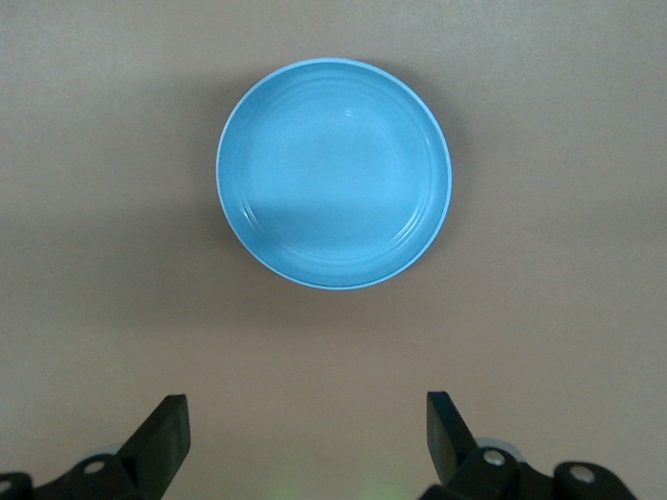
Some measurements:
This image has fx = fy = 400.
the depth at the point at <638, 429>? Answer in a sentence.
The camera sees the point at <638, 429> at a depth of 0.436 m.
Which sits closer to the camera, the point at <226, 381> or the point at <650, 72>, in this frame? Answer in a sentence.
Of the point at <226, 381> and the point at <650, 72>, the camera is closer to the point at <650, 72>.
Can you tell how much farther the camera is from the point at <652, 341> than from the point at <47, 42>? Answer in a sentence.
The front-to-back separation from the point at <47, 42> back to the point at <652, 341> is 0.052 m.
